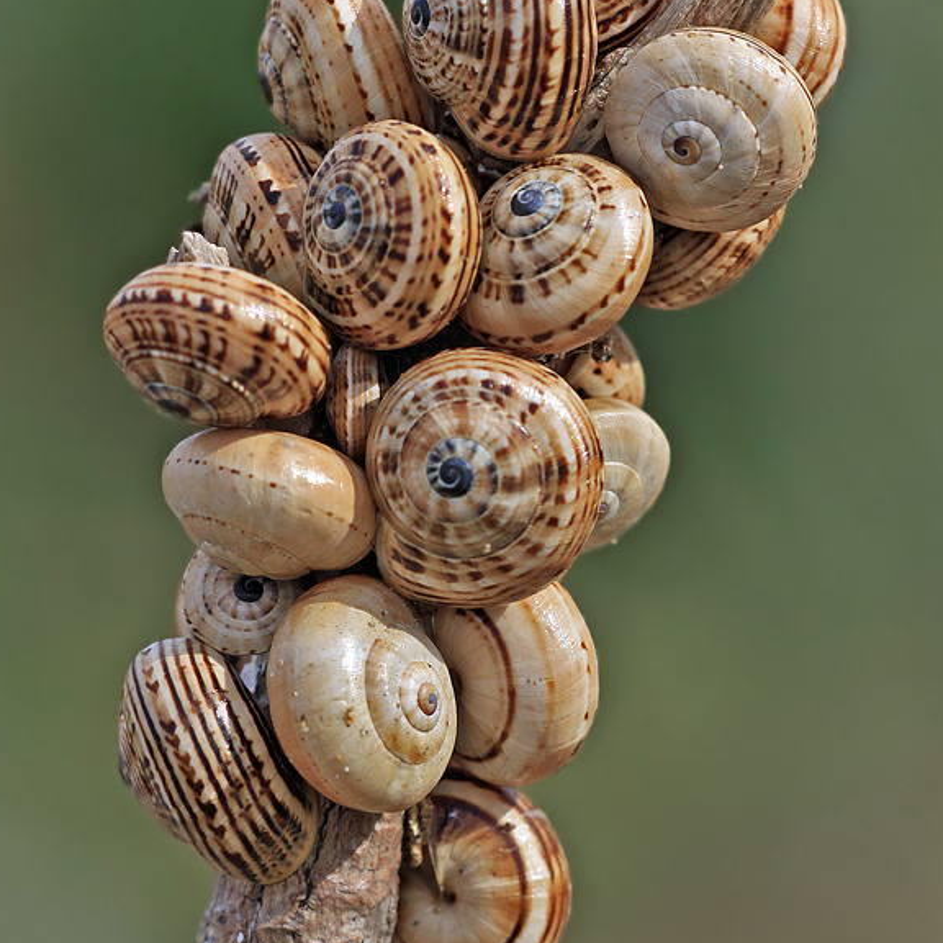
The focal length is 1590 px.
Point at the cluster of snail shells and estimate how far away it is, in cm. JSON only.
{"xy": [441, 393], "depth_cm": 9.5}
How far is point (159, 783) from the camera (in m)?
0.10
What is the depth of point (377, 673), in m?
0.10
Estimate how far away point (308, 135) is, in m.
0.11
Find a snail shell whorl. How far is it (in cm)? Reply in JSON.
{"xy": [480, 478], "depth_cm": 9.4}
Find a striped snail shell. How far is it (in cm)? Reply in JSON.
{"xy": [501, 30], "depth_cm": 9.7}
